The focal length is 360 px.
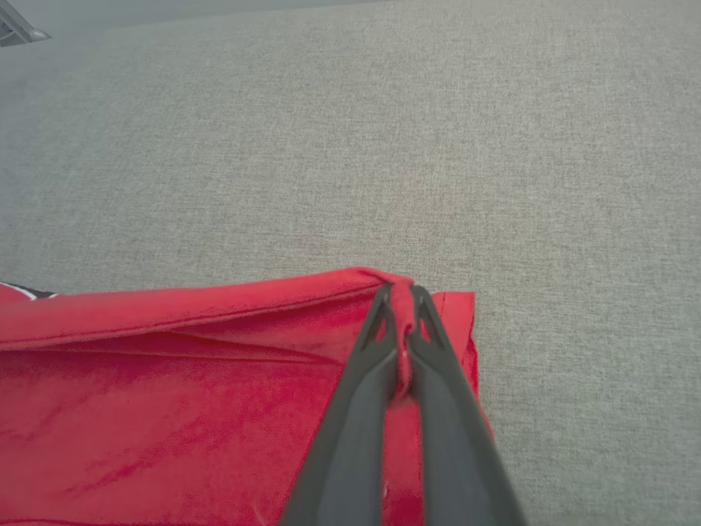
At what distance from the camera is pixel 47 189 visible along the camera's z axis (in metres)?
0.261

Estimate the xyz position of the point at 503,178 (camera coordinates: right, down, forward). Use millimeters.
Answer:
(84, -47, 190)

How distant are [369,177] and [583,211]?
116mm

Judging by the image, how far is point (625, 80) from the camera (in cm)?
20.4

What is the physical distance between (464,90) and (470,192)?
0.079 m

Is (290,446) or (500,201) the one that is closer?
(290,446)

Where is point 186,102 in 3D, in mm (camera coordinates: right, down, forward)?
(-118, -116, 270)

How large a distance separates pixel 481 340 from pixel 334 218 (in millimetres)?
100

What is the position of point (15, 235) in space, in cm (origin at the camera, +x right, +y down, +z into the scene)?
(-21.9, -1.8, 24.9)

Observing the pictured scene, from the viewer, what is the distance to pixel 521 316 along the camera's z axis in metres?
0.159

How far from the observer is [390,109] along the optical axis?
0.746 ft

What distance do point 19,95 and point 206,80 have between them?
192 millimetres

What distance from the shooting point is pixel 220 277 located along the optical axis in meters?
0.201

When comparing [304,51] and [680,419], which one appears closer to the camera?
[680,419]

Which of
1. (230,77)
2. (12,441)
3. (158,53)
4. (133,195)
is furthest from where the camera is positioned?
(158,53)

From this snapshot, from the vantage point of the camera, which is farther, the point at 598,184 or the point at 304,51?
the point at 304,51

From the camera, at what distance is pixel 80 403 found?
0.189 m

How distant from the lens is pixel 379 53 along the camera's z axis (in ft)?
0.839

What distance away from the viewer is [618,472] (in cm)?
13.0

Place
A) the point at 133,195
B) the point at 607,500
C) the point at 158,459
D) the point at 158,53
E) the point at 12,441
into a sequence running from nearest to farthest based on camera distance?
1. the point at 607,500
2. the point at 158,459
3. the point at 12,441
4. the point at 133,195
5. the point at 158,53

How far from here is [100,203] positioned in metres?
0.243

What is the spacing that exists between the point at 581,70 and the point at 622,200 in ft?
0.334

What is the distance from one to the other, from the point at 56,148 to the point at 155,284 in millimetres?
162
